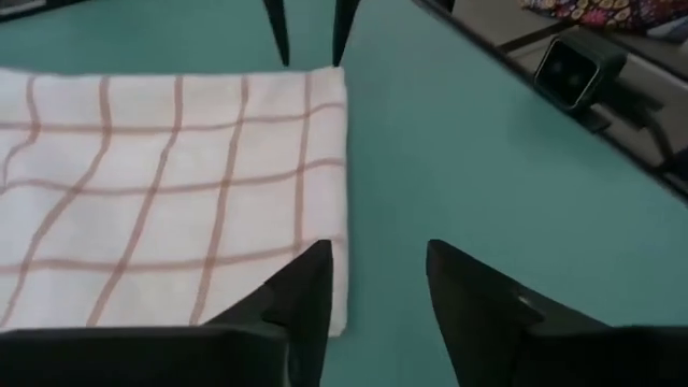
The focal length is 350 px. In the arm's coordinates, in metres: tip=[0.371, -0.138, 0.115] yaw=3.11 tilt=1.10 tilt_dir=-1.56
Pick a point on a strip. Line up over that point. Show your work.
Strip: at (51, 218)
Spot straight below the gripper: (382, 359)
Offset right in the image: about -0.223 m
Offset up in the image: about 0.090 m
Image right, in the arm's axes = (cos(yaw), sin(yaw)) = (cos(3.11), sin(3.11)) = (-1.000, 0.032)
Image up, in the arm's axes = (-sin(yaw), cos(yaw)) = (-0.032, -1.000)
Move = offset right * image right + offset up * image up = -0.223 * (-1.000, 0.032) + 0.090 * (-0.032, -1.000) = (0.220, -0.097) m
New position = tip + move = (0.371, -0.138) + (0.220, -0.097) = (0.591, -0.235) m
Distance to move = sqrt(0.220^2 + (-0.097)^2) = 0.240 m
Already lined up (within 0.02 m)? 0.240 >= 0.02, so no
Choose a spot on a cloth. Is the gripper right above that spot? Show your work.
Cloth: at (173, 173)
Spot straight below the gripper: (382, 359)
Offset right in the image: about -0.148 m
Offset up in the image: about 0.129 m
Image right, in the arm's axes = (cos(yaw), sin(yaw)) = (cos(3.11), sin(3.11)) = (-1.000, 0.032)
Image up, in the arm's axes = (-sin(yaw), cos(yaw)) = (-0.032, -1.000)
Move = offset right * image right + offset up * image up = -0.148 * (-1.000, 0.032) + 0.129 * (-0.032, -1.000) = (0.144, -0.134) m
New position = tip + move = (0.371, -0.138) + (0.144, -0.134) = (0.515, -0.272) m
Distance to move = sqrt(0.144^2 + (-0.134)^2) = 0.197 m
Lined up (within 0.02 m)? 0.197 >= 0.02, so no
